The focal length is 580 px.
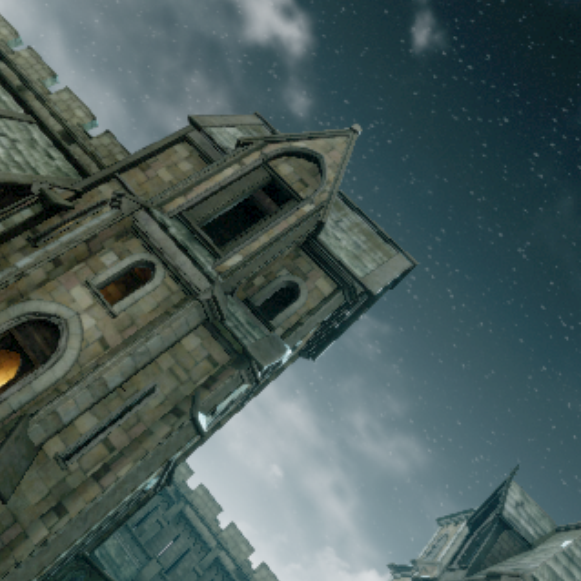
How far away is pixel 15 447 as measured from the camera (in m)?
13.9

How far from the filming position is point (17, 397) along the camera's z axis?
14862 mm

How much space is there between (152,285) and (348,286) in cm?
736

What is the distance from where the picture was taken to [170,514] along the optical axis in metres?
38.4

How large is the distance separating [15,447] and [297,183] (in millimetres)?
12747

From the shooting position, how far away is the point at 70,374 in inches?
613

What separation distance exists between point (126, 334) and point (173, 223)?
4.08 m

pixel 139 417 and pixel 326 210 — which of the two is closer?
pixel 139 417

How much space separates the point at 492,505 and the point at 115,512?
2069 centimetres

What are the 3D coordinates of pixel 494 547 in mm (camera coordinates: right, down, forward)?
(8964, 11238, 28704)

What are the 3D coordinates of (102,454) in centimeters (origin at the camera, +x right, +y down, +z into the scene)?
(-492, 415, 1540)

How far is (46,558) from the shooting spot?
539 inches

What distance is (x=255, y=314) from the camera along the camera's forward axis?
19930mm

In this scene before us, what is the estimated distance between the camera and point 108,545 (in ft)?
109

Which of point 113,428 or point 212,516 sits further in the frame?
point 212,516

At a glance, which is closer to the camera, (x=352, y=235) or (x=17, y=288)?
(x=17, y=288)

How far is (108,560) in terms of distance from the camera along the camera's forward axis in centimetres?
3271

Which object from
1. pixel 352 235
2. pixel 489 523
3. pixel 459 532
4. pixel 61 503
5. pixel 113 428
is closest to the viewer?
pixel 61 503

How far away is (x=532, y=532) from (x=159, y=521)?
2109 cm

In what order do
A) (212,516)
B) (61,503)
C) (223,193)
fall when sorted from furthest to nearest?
(212,516) > (223,193) > (61,503)

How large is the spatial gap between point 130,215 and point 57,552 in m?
9.22

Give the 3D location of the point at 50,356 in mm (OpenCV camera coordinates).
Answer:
(-6559, 1712, 15659)

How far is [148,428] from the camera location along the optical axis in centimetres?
1598
